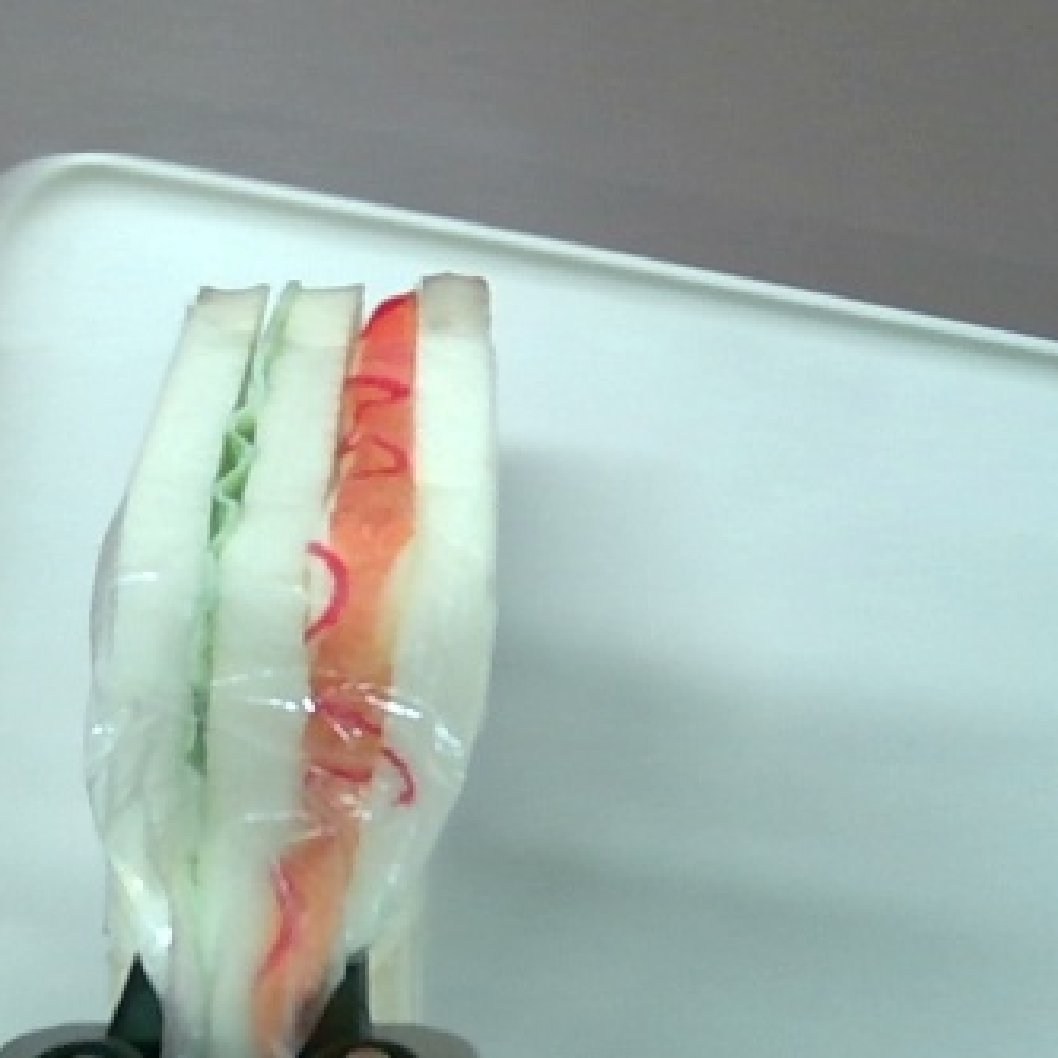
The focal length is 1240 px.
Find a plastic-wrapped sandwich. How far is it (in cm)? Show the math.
Position in the image: (293, 621)
Edges: (92, 786), (448, 806)
Span in the image = √((448 − 92)² + (806 − 786)²) = 357 px
Real span ≈ 3.9 cm
Depth = focal length × real span ÷ span in the image = 1240 × 3.9 ÷ 357 = 13.5 cm
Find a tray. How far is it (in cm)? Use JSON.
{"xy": [907, 821], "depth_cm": 31.9}
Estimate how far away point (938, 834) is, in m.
0.32
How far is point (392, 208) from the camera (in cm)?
30.8
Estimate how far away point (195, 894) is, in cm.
12.8
